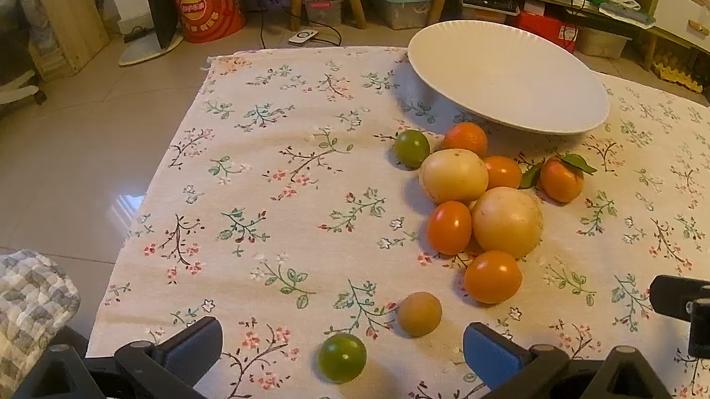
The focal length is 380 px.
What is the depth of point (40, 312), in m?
0.24
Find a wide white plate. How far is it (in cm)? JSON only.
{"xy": [506, 74], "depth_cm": 36.3}
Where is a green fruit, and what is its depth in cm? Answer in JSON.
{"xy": [341, 354], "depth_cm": 19.4}
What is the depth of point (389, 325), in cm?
22.4
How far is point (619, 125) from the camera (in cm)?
31.9
